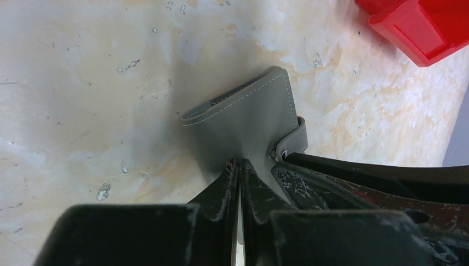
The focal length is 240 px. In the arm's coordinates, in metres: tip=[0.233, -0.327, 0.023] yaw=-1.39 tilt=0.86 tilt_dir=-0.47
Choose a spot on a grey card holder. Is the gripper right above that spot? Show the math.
Grey card holder: at (246, 126)
Where the gripper would land: (226, 158)
Error right in the image ≈ 0.005 m
Error up in the image ≈ 0.023 m
Image right, in the arm's axes = (cos(yaw), sin(yaw)) = (cos(-1.39), sin(-1.39)) = (0.180, -0.984)
Image up, in the arm's axes = (-sin(yaw), cos(yaw)) = (0.984, 0.180)
Move = error right × image right + error up × image up = 0.005 × (0.180, -0.984) + 0.023 × (0.984, 0.180) = (0.024, -0.001) m
New position = tip + move = (0.233, -0.327) + (0.024, -0.001) = (0.257, -0.328) m
Length of the move = √(0.024² + (-0.001)²) = 0.024 m
Lined up (within 0.02 m)? 0.024 ≥ 0.02, so no
